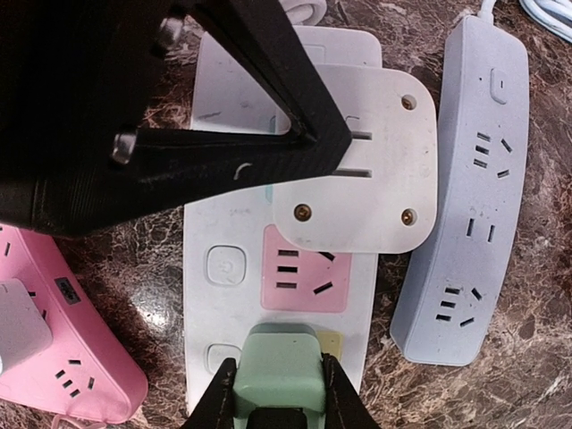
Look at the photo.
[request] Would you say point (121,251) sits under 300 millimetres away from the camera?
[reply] yes
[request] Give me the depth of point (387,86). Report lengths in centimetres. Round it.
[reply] Around 9 centimetres.
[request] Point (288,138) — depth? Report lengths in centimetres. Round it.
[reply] 8 centimetres from the camera.
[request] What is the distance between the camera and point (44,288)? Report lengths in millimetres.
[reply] Close to 120 millimetres.
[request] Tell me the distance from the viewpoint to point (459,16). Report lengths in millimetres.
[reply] It's about 137 millimetres away.
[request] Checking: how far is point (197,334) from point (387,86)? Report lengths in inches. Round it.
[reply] I'd say 5 inches.
